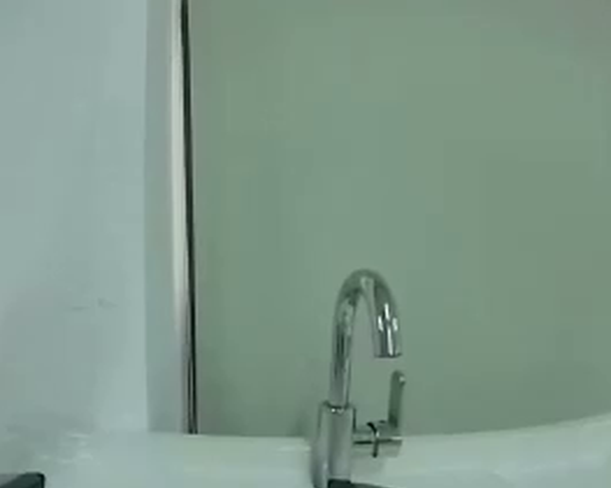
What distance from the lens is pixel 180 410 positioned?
508mm

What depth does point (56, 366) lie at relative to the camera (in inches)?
16.59

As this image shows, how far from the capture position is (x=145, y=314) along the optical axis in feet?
1.465

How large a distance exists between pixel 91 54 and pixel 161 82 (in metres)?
0.137

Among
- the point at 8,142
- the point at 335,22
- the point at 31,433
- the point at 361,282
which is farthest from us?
the point at 335,22

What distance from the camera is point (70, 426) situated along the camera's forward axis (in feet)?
1.320

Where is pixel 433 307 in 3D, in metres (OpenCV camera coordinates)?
(0.223, 0.104, 0.619)

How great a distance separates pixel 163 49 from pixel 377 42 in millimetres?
415

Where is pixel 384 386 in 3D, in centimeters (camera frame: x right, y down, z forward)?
(14.4, 23.7, 58.8)

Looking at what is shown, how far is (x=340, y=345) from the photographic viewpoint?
1.290ft

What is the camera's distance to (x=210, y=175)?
0.633 m

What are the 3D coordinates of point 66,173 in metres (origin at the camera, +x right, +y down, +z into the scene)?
(-0.371, -0.130, 0.479)

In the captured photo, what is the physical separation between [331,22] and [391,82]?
7.09 inches

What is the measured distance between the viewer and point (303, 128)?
662 millimetres

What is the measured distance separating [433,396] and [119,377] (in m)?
0.523

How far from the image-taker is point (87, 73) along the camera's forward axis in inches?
20.20

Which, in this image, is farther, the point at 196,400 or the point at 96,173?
the point at 196,400

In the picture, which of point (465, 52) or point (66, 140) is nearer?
point (66, 140)

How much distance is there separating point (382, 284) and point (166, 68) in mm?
548

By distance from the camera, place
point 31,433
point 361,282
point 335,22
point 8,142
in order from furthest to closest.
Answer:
point 335,22
point 8,142
point 31,433
point 361,282

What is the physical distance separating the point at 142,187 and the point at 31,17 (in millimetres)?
516

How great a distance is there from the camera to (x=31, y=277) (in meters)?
0.445

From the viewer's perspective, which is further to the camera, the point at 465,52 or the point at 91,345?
the point at 465,52
